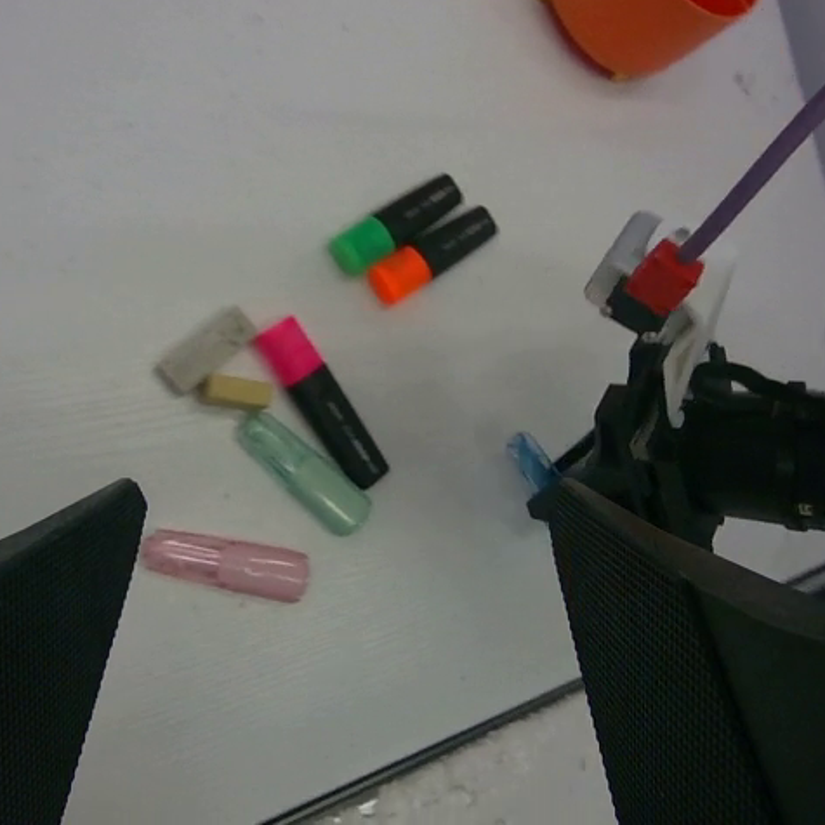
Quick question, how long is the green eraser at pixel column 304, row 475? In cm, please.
8.7 cm
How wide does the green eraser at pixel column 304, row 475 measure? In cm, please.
2.8 cm
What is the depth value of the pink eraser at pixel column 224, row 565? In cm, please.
33.6 cm
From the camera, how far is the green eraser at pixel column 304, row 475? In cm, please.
36.3 cm
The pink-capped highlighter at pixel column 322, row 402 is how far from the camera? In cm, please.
36.9 cm
